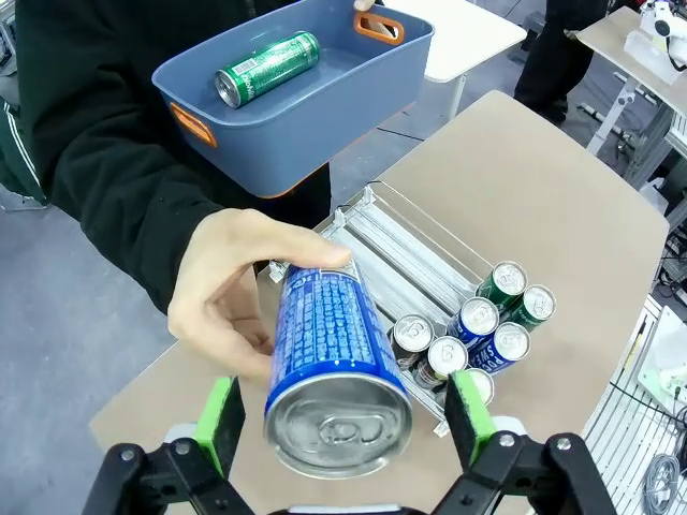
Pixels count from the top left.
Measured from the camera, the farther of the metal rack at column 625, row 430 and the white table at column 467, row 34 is the white table.
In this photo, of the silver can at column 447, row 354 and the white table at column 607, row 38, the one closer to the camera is the silver can.
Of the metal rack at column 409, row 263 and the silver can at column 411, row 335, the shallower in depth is the silver can.
